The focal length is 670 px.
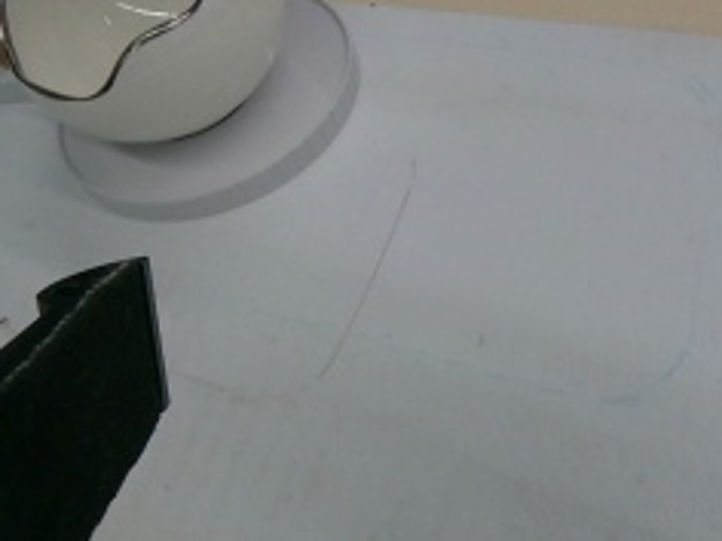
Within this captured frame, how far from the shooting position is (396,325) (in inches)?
10.79

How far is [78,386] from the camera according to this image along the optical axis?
0.075 meters

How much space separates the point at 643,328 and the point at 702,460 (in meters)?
0.052

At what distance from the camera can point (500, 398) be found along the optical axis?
9.77 inches

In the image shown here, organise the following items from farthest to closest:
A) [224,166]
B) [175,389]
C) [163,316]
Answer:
1. [224,166]
2. [163,316]
3. [175,389]

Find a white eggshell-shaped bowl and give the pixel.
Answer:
(145,13)

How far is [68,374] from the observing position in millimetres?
73

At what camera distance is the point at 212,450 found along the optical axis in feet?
0.870

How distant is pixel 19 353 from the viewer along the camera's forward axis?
0.069 metres

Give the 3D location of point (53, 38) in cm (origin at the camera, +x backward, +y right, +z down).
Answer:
(-34.1, -15.4, -11.7)

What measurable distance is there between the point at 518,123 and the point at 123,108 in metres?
0.179

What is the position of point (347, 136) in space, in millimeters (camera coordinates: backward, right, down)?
(-336, -7, -68)

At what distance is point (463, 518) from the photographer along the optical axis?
230 mm

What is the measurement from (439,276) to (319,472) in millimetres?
92

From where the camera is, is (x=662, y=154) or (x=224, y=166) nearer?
(x=662, y=154)

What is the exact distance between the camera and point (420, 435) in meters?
0.248

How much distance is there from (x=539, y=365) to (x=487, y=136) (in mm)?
120

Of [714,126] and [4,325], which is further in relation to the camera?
[4,325]
